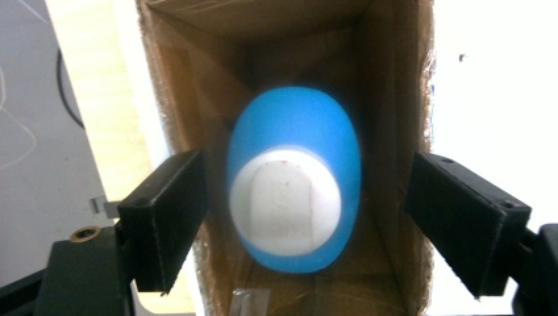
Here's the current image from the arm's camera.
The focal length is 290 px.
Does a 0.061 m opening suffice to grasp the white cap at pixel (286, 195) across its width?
yes
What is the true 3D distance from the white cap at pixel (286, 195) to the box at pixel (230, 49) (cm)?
approx. 15.4 cm
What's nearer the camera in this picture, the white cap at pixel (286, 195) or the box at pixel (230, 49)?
the white cap
